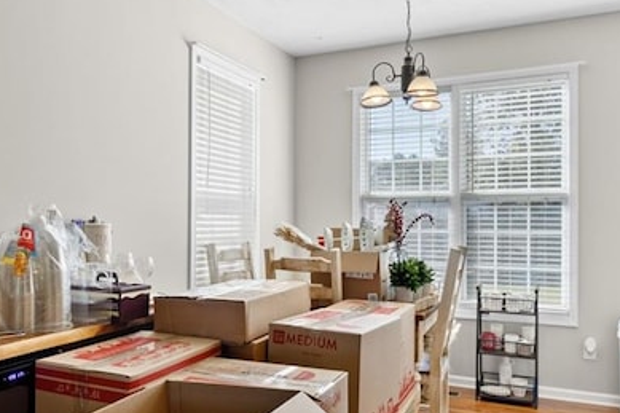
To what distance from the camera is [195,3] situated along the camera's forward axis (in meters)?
3.62

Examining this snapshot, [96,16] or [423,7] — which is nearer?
[96,16]

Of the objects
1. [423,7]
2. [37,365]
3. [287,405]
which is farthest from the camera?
[423,7]

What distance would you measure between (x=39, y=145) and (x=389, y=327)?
1.80 m

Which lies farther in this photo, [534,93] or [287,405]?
[534,93]

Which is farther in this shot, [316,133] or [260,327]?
[316,133]

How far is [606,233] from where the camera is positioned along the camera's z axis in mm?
3922

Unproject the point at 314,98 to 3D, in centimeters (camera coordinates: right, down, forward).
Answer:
(4, -97, 491)

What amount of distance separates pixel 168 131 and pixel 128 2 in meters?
0.75

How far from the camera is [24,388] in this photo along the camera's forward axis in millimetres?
1623

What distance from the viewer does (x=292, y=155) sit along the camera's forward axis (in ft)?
16.1

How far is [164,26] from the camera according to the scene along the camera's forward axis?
3.35 metres

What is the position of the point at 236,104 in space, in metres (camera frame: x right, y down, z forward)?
(-0.55, -0.76, 4.08)

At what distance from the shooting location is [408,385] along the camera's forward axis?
2196 millimetres

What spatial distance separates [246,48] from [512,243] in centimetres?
255

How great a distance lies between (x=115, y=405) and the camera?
44.0 inches

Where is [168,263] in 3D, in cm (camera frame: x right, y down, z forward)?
(-88, 36, 329)

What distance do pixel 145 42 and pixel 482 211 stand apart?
2.76 m

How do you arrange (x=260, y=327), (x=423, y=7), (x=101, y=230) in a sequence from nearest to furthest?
(x=260, y=327)
(x=101, y=230)
(x=423, y=7)

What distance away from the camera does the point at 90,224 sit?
7.95 feet

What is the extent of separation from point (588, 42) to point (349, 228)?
246cm

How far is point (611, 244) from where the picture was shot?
154 inches

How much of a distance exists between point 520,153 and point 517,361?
1581mm
